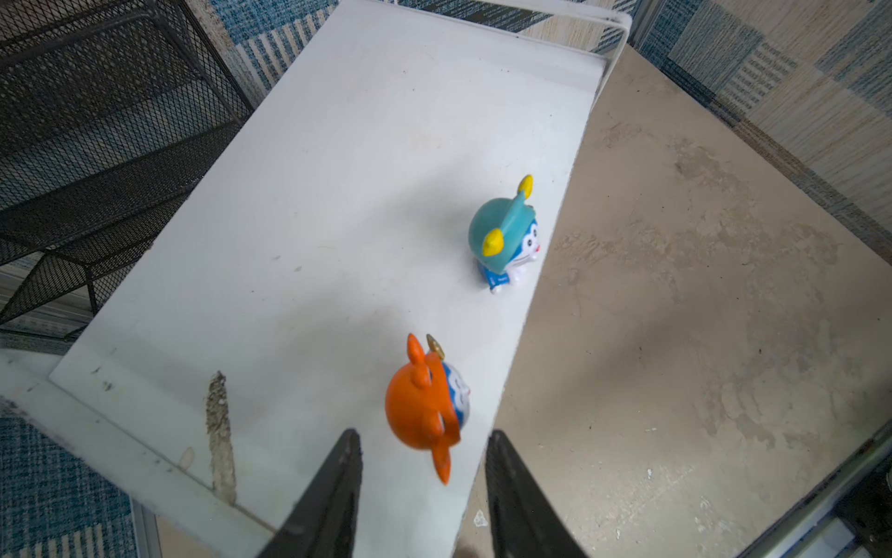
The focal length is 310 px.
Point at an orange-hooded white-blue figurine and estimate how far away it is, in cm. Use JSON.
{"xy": [425, 403], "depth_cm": 9.5}
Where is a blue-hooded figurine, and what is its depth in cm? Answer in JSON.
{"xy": [503, 233], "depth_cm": 11.3}
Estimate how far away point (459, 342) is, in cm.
14.4
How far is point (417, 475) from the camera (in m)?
0.126
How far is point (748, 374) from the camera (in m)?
0.441
